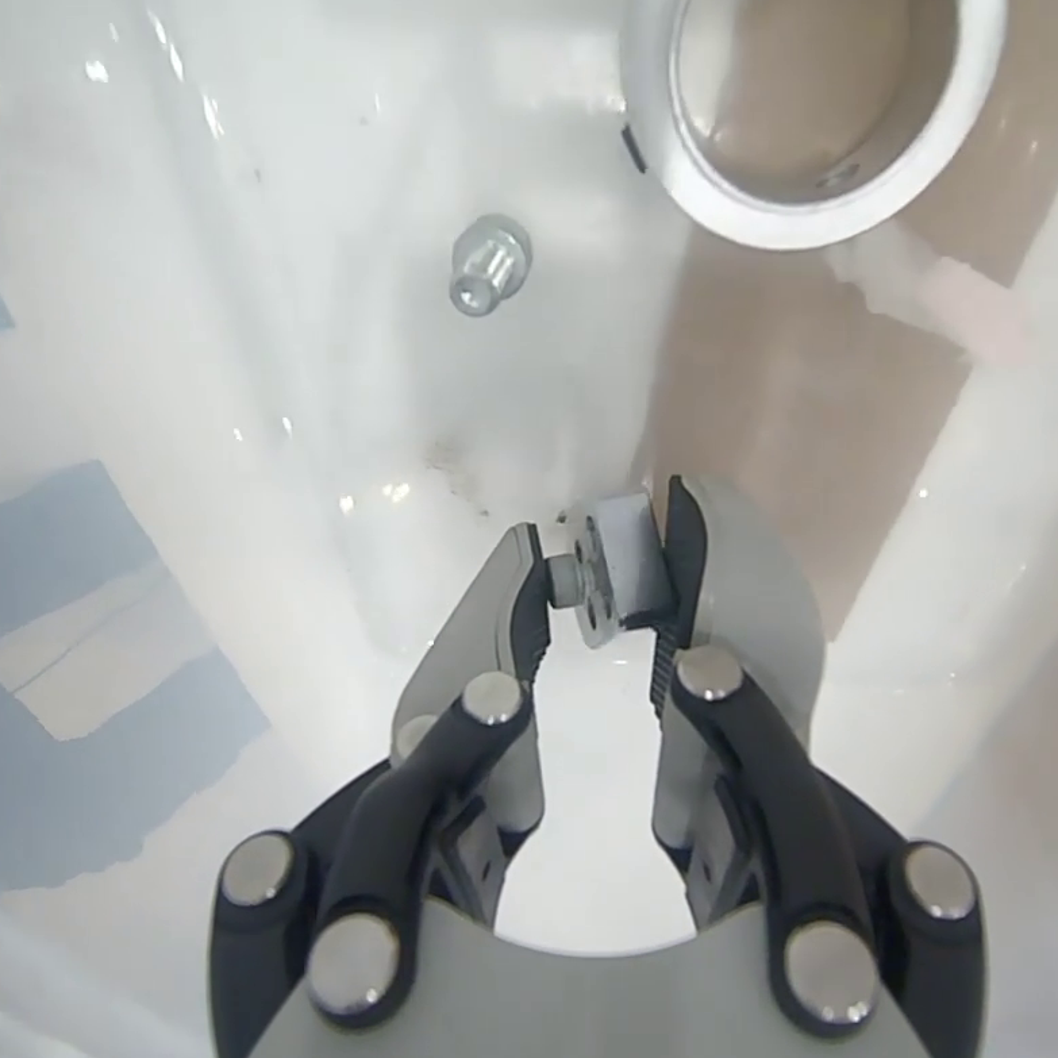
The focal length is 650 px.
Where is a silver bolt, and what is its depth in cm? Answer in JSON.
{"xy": [489, 261], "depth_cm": 11.3}
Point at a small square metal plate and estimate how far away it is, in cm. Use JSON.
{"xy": [620, 546], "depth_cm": 11.8}
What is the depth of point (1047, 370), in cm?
12.8
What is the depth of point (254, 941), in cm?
6.3
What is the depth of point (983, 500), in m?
0.148
